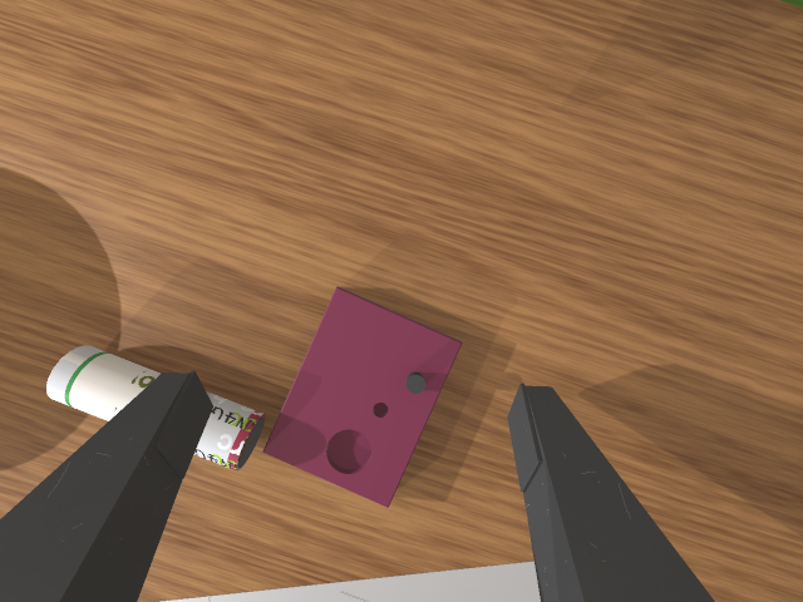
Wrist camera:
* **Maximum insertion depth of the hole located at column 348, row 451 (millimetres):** 4
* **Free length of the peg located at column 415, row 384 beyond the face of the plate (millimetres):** 6
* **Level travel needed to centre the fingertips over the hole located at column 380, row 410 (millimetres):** 17
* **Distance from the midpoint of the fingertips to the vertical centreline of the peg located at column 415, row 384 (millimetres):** 17
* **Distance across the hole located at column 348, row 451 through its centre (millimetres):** 16
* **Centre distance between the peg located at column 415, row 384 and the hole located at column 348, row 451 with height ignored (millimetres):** 36
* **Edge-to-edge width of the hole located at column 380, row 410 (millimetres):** 6
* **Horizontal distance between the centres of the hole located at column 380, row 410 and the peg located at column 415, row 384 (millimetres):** 17
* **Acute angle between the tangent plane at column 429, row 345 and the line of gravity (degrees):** 90
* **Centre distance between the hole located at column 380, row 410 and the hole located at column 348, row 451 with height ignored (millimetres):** 19
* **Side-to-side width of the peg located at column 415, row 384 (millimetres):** 7
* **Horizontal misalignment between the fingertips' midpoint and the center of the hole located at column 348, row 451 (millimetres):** 33
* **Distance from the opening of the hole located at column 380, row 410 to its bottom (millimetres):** 5
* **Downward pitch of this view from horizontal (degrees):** 89
